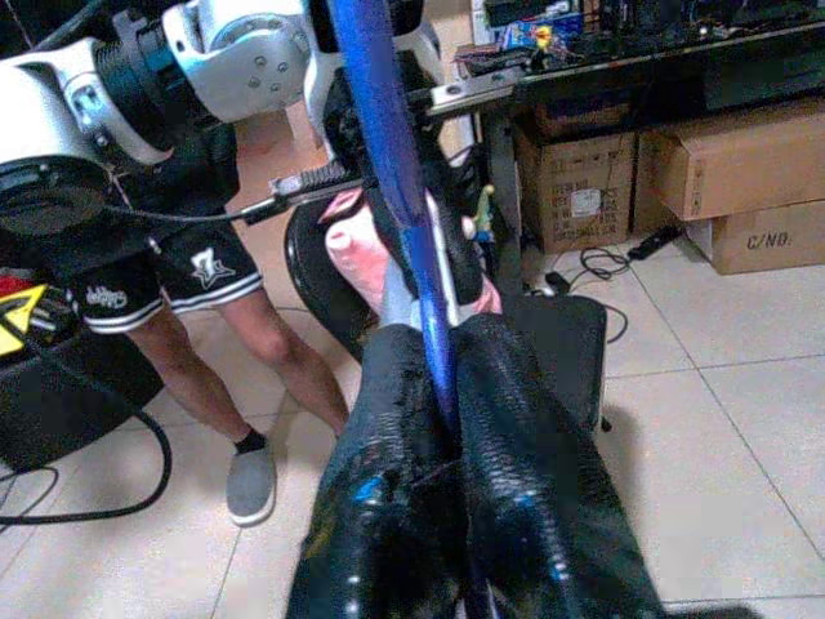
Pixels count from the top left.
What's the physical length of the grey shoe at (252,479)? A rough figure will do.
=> about 169 mm
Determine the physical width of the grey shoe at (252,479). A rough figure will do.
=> about 104 mm
